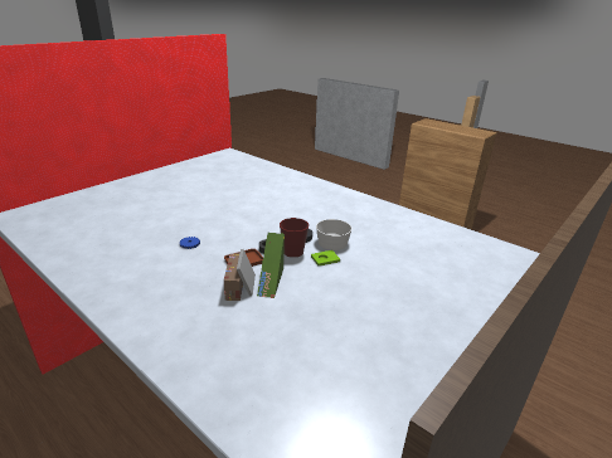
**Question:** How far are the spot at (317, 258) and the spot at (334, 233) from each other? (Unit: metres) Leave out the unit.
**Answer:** 0.154

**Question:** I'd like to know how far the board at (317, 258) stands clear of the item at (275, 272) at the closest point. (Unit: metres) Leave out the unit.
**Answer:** 0.089

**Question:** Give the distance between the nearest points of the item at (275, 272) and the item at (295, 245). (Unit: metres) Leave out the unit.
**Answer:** 0.045

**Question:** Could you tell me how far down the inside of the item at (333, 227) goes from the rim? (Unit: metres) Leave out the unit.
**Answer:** 0.044

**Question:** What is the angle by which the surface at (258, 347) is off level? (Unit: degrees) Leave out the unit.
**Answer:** 0

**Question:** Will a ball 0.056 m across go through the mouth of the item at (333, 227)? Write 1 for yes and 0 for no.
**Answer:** 1

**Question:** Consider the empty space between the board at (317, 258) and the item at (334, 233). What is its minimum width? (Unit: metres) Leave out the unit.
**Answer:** 0.011

